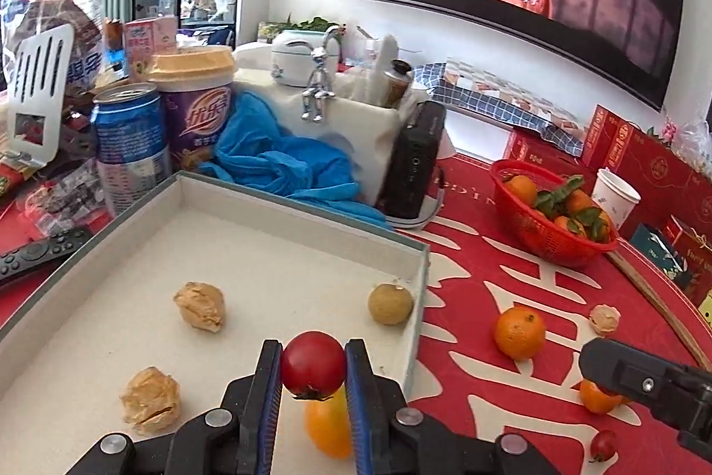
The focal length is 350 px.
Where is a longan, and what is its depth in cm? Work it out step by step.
Pixel: (390, 302)
Edge pixels: (390, 284), (390, 326)
Span in pixels = 326 − 284 = 42 px
Physical span ≈ 2.6 cm
Depth = focal length × physical span ÷ span in pixels = 350 × 2.6 ÷ 42 = 21.7 cm
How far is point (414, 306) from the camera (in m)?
0.207
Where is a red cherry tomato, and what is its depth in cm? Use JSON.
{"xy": [313, 363], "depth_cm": 10.7}
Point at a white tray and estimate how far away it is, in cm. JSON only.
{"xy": [292, 211], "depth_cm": 25.4}
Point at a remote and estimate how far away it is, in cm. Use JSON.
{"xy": [14, 268], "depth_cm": 19.5}
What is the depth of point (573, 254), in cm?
26.5
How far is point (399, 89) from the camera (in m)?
0.254
